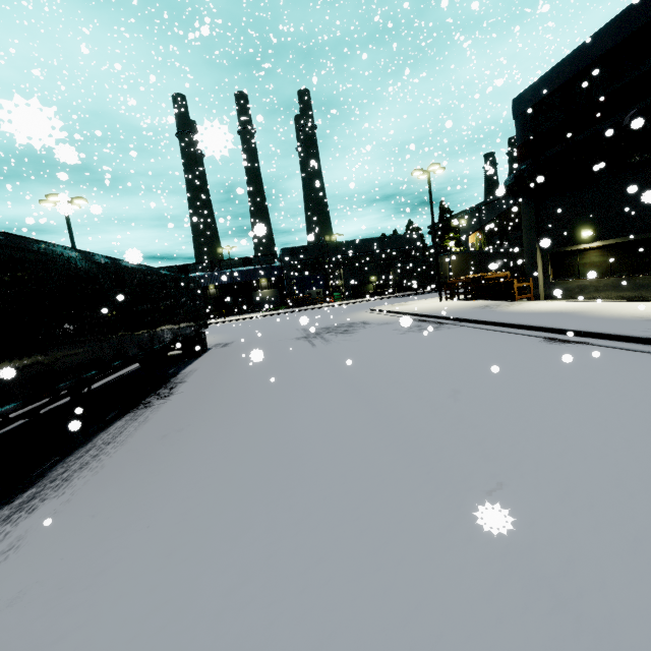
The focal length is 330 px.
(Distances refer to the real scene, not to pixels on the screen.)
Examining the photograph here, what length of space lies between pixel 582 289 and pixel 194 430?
1806 cm

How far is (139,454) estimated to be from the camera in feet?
18.6

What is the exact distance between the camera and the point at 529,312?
44.7 ft

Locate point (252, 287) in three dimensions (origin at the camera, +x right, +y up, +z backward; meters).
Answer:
(-13.71, 7.19, -61.38)

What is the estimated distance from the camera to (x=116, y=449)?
6012 mm

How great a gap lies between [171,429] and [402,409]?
4.62 metres

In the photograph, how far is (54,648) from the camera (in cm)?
243

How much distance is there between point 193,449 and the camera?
5535 mm

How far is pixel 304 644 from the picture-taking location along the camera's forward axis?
2217 millimetres

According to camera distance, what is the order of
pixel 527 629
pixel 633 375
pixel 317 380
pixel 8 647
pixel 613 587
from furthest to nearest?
pixel 317 380 → pixel 633 375 → pixel 8 647 → pixel 613 587 → pixel 527 629

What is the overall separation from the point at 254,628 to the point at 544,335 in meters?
10.7

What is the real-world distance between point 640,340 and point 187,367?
14.4 metres

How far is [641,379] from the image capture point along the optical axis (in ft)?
19.1

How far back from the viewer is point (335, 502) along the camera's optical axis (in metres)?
3.63

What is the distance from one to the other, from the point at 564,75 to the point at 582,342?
13783 millimetres

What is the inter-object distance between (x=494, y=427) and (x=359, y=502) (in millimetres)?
2503

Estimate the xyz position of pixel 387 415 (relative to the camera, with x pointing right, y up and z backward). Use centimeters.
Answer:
(110, -161, -584)

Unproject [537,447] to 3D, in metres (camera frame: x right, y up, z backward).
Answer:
(2.73, -1.57, -4.19)

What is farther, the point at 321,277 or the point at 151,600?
the point at 321,277

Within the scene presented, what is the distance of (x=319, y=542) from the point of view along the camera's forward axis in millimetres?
3098

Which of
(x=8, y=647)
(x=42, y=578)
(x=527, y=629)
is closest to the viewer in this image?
(x=527, y=629)

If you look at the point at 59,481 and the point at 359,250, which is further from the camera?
the point at 359,250

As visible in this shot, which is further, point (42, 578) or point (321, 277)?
point (321, 277)
